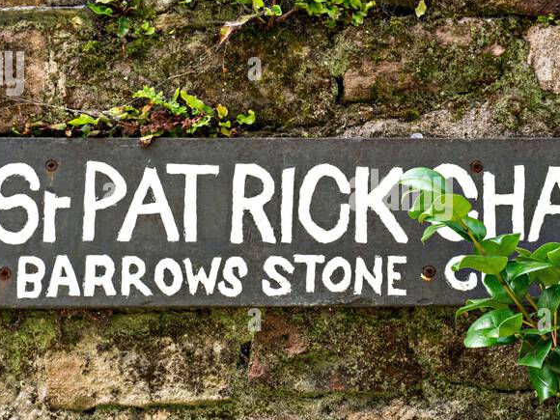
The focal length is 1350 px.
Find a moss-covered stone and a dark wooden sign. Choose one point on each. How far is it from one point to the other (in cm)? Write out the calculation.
Moss-covered stone: pixel (211, 70), depth ≈ 148.6 cm
Dark wooden sign: pixel (325, 221), depth ≈ 141.7 cm
Offset across the image ≈ 21.3 cm
Depth offset = 148.6 - 141.7 = 6.9 cm
Straight-line distance = sqrt(offset across the image^2 + depth offset^2) = sqrt(21.3^2 + 6.9^2) = 22.4 cm
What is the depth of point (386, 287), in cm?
140.8
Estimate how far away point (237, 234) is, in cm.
141.6
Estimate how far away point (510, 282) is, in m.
1.25
